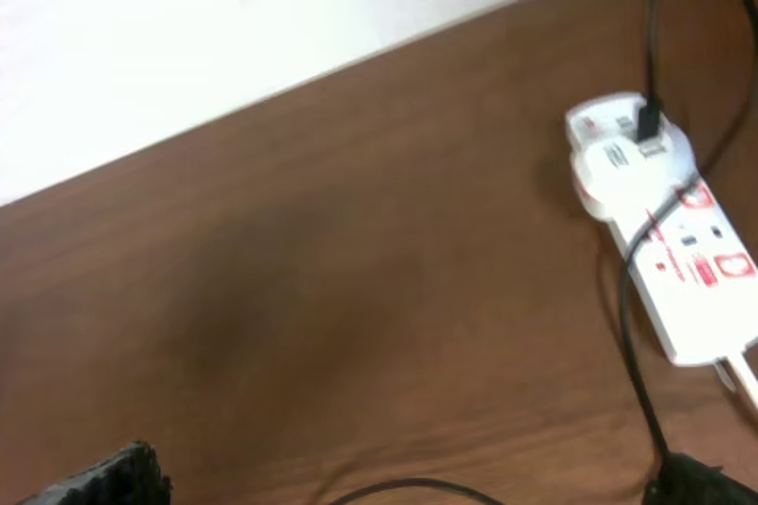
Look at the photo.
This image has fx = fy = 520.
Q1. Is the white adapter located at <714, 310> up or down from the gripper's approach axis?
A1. The gripper should go down.

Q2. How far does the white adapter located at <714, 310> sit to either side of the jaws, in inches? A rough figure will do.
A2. 7 in right, approximately.

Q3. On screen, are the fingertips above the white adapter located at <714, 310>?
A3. No.

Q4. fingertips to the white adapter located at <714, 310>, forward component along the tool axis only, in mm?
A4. Approximately 198 mm.

